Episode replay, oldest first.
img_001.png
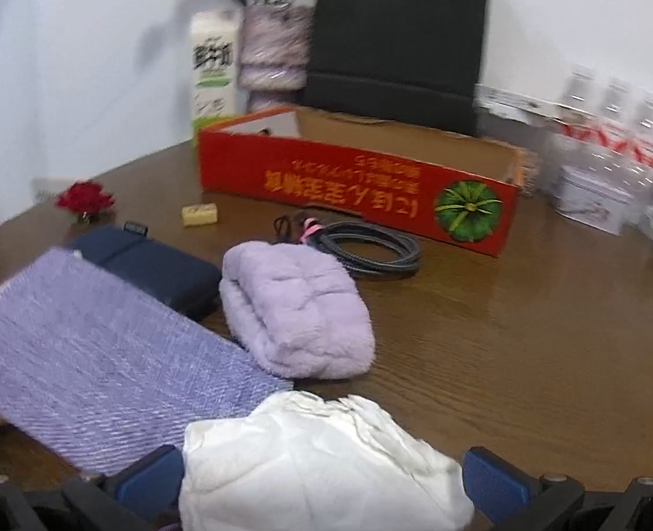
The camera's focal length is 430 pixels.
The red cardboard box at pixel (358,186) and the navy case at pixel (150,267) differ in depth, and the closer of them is the navy case.
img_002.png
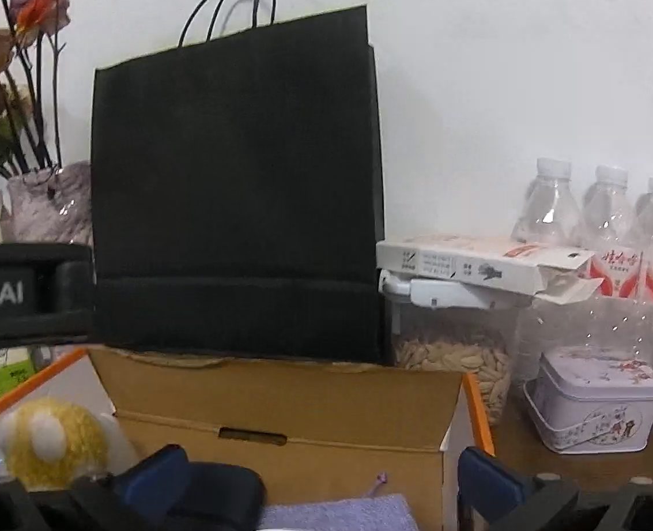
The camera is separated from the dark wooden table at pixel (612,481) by 0.232 meters.
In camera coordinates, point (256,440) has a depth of 0.311 meters.
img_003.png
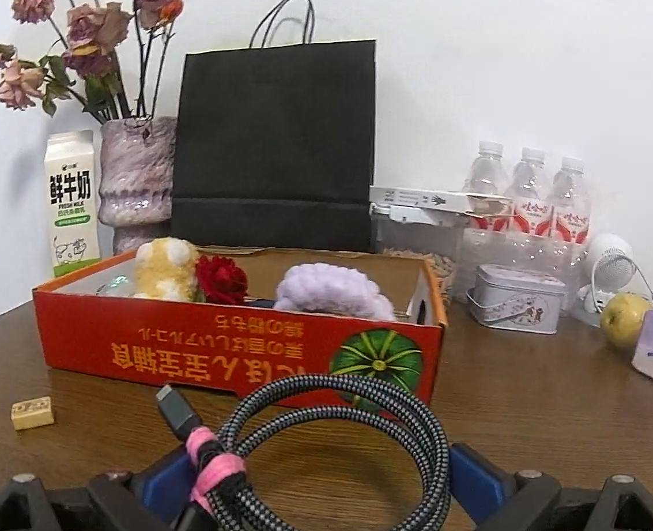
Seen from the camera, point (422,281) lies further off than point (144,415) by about 0.162 meters.
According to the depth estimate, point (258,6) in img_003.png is 0.564 meters from the camera.
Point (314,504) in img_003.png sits 0.188 meters from the camera.
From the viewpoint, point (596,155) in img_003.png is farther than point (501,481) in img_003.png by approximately 0.440 meters.
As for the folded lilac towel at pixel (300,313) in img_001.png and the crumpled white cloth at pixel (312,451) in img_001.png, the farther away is the folded lilac towel.
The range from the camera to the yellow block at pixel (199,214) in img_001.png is 0.373 meters.
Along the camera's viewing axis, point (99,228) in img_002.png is 0.342 meters out.
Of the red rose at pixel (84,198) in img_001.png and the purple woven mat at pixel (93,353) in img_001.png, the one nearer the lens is the purple woven mat.
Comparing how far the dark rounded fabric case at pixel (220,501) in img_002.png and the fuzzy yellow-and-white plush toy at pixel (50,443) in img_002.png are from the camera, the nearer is the fuzzy yellow-and-white plush toy.
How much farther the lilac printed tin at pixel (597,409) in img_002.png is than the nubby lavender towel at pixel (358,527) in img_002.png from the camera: 0.056 meters.
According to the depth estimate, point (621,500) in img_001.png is 0.062 meters from the camera.
